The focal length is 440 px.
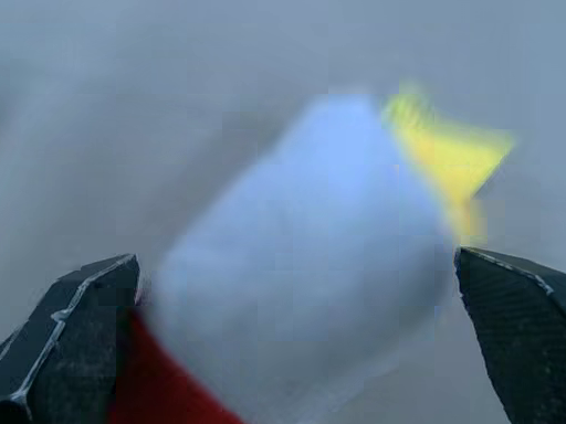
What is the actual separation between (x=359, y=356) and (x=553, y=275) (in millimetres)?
40

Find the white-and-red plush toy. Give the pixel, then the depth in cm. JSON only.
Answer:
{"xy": [291, 272], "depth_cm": 9.5}

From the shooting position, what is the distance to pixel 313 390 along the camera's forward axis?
0.093 m

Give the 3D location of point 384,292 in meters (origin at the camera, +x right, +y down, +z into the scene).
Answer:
(0.023, 0.018, 0.100)

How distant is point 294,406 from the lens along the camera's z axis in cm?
9.1

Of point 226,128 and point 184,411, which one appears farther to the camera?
point 226,128

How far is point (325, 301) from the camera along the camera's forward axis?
3.80 inches

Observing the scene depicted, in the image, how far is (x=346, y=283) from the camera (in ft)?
0.324

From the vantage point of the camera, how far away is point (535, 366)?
75 mm

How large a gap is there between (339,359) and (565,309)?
44 mm

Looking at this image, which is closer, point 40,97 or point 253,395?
point 253,395

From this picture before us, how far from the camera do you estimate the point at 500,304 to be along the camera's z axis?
0.284 ft

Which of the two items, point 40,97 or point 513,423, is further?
point 40,97

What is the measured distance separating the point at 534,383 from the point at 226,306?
58mm

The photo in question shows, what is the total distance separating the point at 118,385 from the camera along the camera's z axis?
0.082m

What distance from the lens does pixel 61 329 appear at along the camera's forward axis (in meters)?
0.063

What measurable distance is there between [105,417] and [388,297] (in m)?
0.064

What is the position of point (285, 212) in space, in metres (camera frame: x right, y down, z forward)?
(0.001, 0.000, 0.101)
